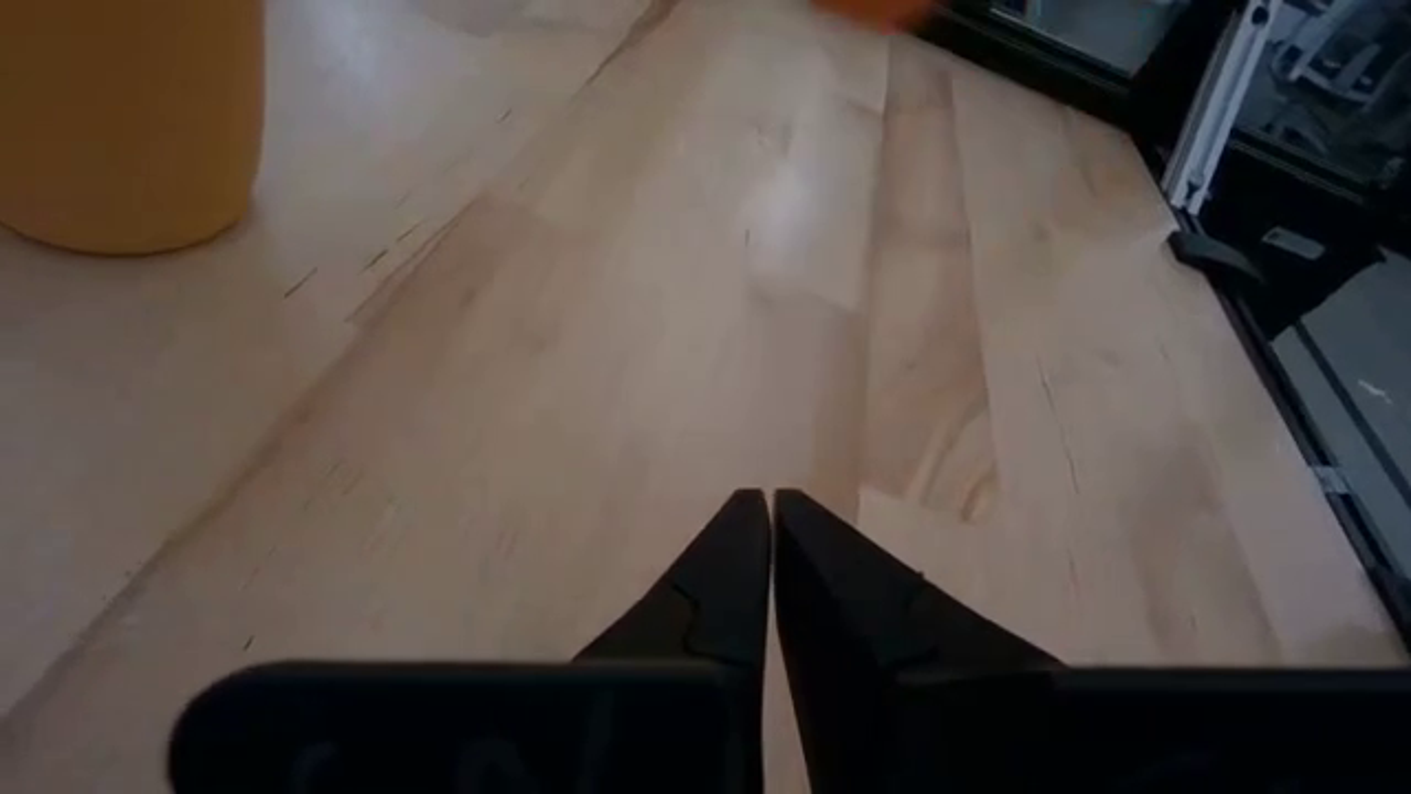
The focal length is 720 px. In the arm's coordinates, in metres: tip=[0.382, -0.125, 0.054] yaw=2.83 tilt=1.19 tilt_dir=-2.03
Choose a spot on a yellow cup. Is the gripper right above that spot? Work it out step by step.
Yellow cup: at (128, 73)
Where the gripper would land: (659, 689)
Error right in the picture ≈ -0.133 m
Error up in the picture ≈ 0.082 m
Picture right, in the arm's axes = (cos(yaw), sin(yaw)) = (cos(2.83), sin(2.83)) = (-0.952, 0.307)
Picture up, in the arm's axes = (-sin(yaw), cos(yaw)) = (-0.307, -0.952)
Move = error right · picture right + error up · picture up = -0.133 · (-0.952, 0.307) + 0.082 · (-0.307, -0.952) = (0.101, -0.119) m
Goal = tip + move = (0.382, -0.125) + (0.101, -0.119) = (0.483, -0.244) m
Length of the move = √(0.101² + (-0.119)²) = 0.156 m
Lined up (within 0.02 m)? 0.156 ≥ 0.02, so no
